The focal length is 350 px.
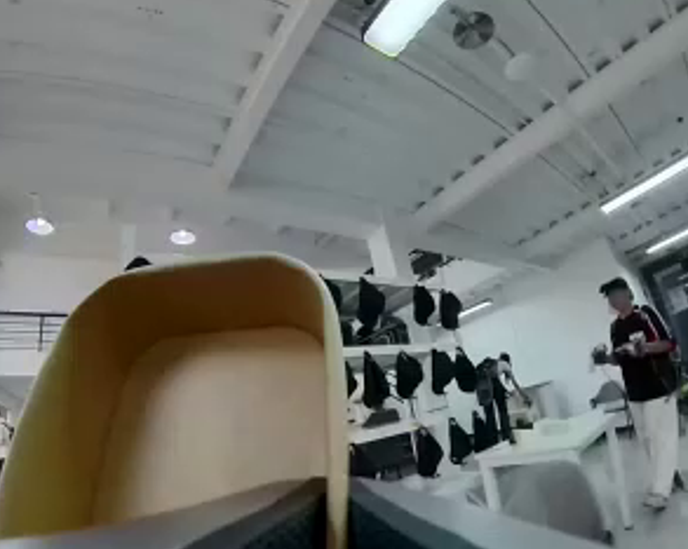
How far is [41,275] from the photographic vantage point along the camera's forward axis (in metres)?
5.09

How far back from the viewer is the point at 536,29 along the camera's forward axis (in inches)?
68.47

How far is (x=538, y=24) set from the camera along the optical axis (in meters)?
1.71

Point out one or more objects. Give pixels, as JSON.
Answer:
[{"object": "container", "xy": [172, 411]}]

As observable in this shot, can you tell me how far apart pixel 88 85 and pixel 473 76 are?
2223mm

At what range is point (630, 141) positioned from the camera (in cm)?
276.5

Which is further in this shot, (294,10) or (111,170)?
(111,170)

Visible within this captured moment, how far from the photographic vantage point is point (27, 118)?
1.54m

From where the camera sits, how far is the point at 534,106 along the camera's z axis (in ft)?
7.66

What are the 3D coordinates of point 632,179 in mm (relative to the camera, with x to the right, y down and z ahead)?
(3256, -1131, 3370)

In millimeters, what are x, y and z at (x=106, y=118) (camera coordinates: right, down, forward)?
(-1363, -936, 1756)

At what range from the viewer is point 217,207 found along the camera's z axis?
7.686 feet

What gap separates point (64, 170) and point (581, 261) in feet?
18.57

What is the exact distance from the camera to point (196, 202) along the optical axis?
7.413 ft

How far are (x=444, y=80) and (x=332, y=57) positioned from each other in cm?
73.0

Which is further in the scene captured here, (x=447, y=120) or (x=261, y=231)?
(x=261, y=231)

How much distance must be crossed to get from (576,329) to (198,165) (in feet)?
16.07

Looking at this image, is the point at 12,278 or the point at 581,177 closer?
the point at 581,177
